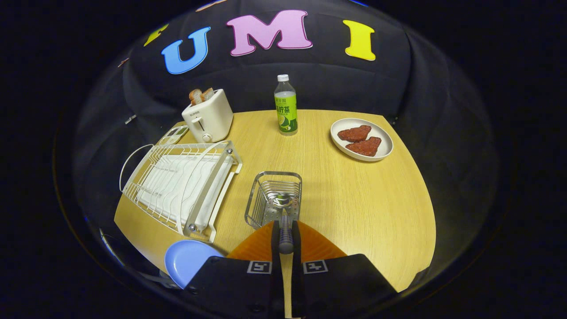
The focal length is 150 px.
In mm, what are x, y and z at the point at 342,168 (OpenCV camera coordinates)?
(133, 8, 337)

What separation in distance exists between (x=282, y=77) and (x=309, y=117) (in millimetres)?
238

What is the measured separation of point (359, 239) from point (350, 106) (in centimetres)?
65.1

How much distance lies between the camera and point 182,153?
16.81 inches

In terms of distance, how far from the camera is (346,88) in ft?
1.753

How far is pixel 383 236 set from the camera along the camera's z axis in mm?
203

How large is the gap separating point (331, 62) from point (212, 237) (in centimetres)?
77.3

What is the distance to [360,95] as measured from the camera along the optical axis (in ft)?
1.819

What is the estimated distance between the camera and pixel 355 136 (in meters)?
0.392

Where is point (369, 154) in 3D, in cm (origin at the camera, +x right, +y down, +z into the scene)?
(21.7, -3.4, 34.3)

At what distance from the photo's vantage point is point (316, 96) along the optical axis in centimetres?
57.7

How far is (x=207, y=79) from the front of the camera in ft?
1.604

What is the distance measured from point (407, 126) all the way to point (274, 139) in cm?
72.6

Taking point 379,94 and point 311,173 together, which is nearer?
point 311,173

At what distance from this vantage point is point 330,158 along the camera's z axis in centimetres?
36.4

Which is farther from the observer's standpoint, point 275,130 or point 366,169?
point 275,130

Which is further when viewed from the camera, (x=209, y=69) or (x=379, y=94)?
(x=379, y=94)

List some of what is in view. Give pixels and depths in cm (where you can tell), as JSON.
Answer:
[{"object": "white plate", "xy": [343, 128], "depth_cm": 43.6}, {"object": "white wire dish rack", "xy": [177, 186]}, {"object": "spoon", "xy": [283, 212]}, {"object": "green-labelled bottle", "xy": [285, 106], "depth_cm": 36.7}, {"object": "white toaster", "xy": [208, 118], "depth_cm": 37.5}, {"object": "blue plate", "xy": [188, 261]}]
